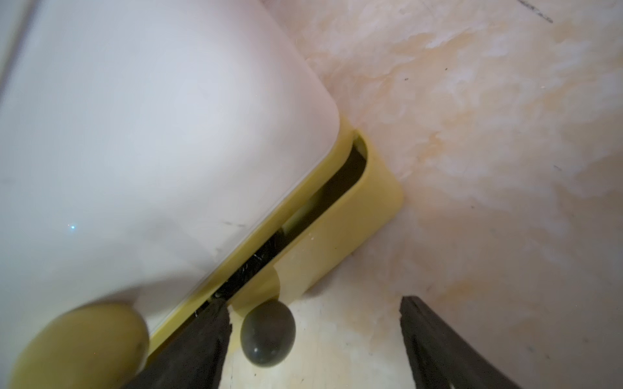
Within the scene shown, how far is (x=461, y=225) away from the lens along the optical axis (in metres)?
0.112

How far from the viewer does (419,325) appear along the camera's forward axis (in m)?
0.083

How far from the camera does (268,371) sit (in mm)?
150

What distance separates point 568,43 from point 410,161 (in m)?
0.087

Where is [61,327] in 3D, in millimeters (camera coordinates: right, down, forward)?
(-70, 35, 60)

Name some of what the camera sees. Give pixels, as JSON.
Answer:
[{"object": "yellow bottom drawer", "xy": [337, 235]}]

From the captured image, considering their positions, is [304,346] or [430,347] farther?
[304,346]

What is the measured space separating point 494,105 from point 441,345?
0.374 ft

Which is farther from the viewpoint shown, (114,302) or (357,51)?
(357,51)

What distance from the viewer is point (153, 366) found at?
6.3 centimetres

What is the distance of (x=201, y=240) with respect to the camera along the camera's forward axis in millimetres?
72

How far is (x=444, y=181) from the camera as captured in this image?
0.396 ft

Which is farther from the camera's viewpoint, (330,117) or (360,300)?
(360,300)

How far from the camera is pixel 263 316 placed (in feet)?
0.358

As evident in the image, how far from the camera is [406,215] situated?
12.7 centimetres

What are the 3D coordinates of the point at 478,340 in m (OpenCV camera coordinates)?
(0.075, 0.064, 0.099)

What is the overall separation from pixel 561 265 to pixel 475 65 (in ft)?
0.337

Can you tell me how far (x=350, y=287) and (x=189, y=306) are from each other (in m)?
0.086
